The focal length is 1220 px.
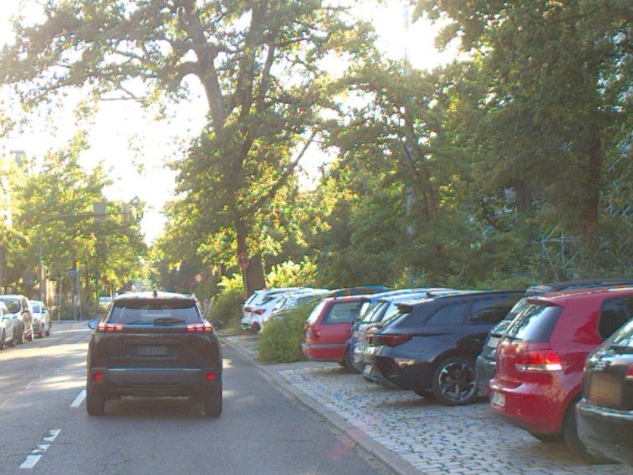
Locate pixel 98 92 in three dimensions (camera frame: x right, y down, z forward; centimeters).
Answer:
(-770, -490, 4301)

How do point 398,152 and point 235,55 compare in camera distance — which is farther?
point 235,55

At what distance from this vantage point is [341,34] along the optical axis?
3608 centimetres

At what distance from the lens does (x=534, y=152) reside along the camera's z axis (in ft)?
80.7

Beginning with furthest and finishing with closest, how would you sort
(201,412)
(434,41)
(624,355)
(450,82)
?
(450,82) → (434,41) → (201,412) → (624,355)

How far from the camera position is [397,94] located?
34744 millimetres

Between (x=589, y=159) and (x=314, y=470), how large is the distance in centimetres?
1466

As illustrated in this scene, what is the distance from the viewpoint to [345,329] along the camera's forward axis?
24.1 metres

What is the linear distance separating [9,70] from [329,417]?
1137 inches

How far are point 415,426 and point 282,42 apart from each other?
1245 inches

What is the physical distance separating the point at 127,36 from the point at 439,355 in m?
27.3

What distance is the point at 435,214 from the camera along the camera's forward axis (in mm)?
35367

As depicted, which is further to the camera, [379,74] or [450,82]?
[450,82]

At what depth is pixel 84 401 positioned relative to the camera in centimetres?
1711

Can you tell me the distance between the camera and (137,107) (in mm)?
48088

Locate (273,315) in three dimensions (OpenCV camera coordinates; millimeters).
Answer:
(-1088, 1887, 31033)

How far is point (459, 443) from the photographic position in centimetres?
1254

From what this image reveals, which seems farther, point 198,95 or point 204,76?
point 204,76

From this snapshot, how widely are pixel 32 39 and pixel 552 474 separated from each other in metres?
36.3

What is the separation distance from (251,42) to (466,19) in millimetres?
23739

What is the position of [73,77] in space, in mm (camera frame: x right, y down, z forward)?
(-8658, -5432, 43134)

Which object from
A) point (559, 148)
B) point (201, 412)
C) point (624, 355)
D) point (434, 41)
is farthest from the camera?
point (559, 148)

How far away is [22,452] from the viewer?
11494 mm
